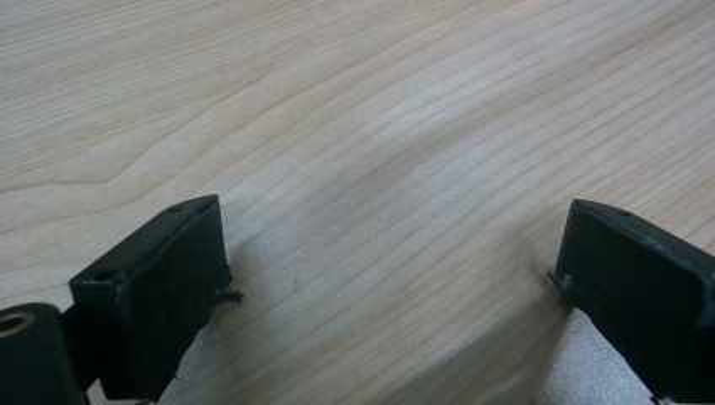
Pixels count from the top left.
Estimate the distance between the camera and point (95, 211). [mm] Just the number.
103
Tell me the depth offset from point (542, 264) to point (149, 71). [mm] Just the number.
29
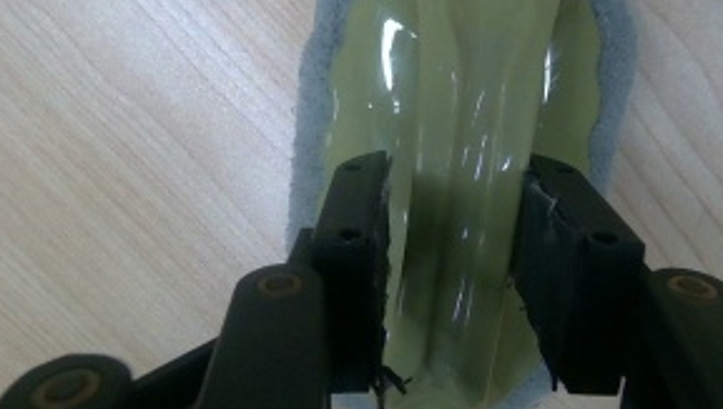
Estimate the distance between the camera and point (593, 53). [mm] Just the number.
108
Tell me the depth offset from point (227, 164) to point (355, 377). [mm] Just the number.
-78
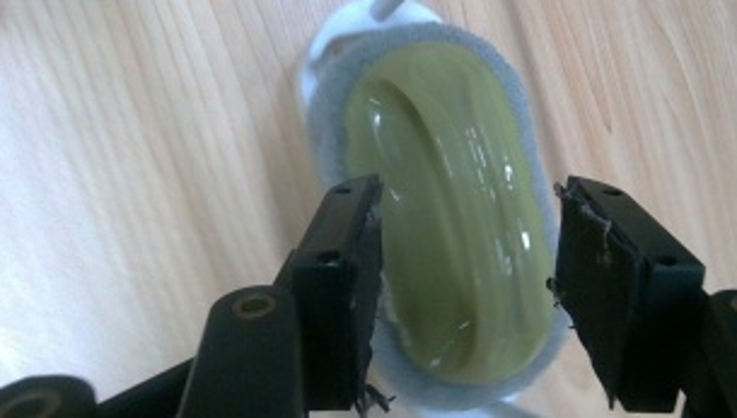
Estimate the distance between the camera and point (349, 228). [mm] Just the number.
86
